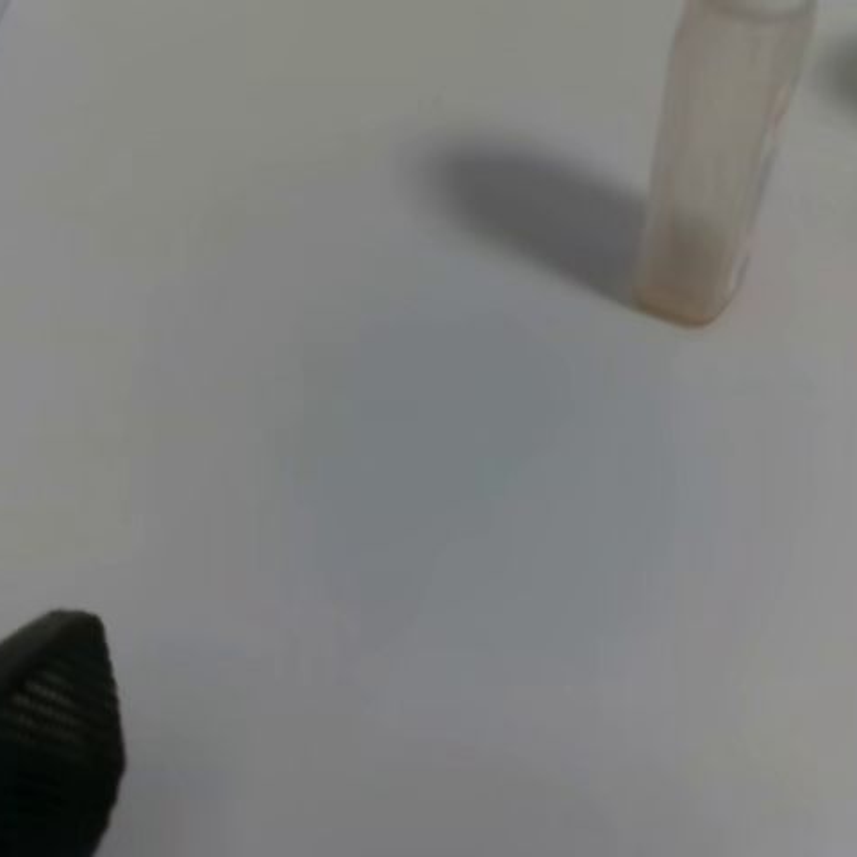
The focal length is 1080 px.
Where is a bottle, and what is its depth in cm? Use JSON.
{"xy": [738, 49], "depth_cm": 35.0}
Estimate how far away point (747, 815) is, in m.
0.308
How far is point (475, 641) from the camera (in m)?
0.344
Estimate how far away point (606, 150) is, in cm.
50.6
